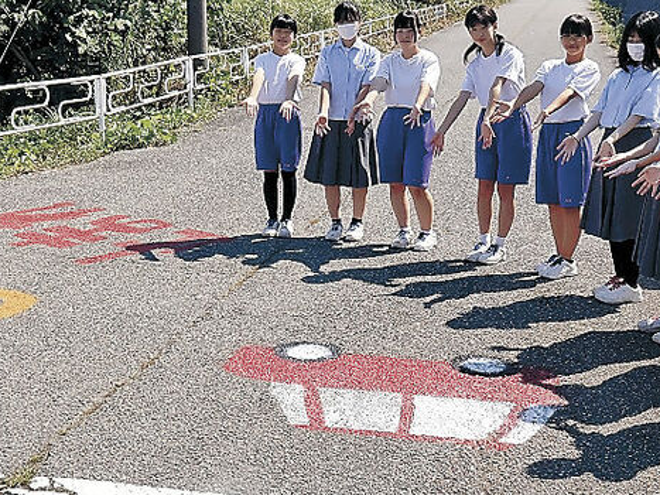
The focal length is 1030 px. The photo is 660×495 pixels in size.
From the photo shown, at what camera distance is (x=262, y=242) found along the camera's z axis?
8.11m

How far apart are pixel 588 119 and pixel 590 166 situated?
367 mm

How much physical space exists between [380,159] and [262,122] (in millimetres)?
981

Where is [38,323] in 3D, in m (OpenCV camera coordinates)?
(-1.72, 0.45, 6.03)

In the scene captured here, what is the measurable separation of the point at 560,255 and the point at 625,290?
716 millimetres

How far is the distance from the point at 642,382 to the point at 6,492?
3.09 meters

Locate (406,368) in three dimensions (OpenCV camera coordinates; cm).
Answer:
(39, 63, 539)

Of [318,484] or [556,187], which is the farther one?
[556,187]

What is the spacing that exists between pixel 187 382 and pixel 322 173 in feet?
10.1

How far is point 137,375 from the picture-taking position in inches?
206

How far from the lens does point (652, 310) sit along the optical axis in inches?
253

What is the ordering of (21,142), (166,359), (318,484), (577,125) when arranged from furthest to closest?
(21,142) → (577,125) → (166,359) → (318,484)

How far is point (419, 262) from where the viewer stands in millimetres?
7529

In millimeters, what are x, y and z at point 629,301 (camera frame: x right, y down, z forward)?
(1880, 341, 6567)

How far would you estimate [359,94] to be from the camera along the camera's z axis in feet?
25.0

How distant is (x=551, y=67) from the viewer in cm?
674

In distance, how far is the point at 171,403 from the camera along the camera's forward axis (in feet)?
16.0

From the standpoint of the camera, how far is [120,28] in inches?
655

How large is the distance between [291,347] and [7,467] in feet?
6.32

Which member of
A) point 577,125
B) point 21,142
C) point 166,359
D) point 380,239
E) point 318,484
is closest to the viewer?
point 318,484

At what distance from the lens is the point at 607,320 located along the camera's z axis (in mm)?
6239

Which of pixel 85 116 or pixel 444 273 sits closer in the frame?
pixel 444 273

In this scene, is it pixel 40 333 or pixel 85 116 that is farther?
pixel 85 116
